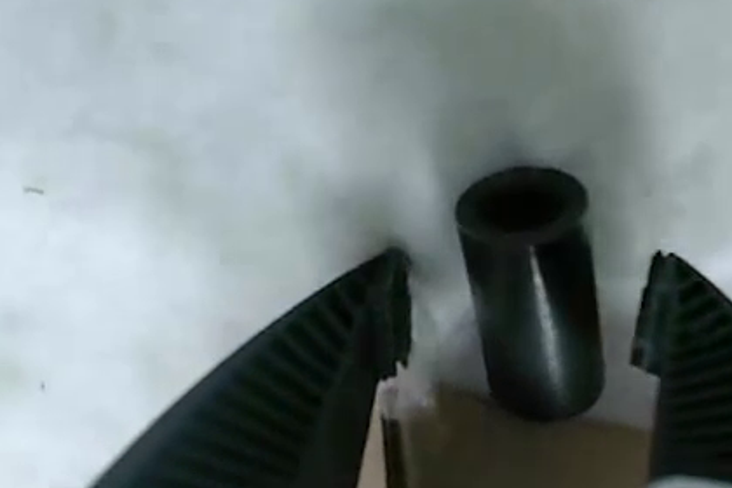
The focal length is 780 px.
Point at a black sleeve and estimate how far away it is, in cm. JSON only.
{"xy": [534, 335], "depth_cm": 12.7}
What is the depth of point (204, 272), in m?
0.13
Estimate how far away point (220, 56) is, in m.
0.11
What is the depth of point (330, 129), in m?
0.12
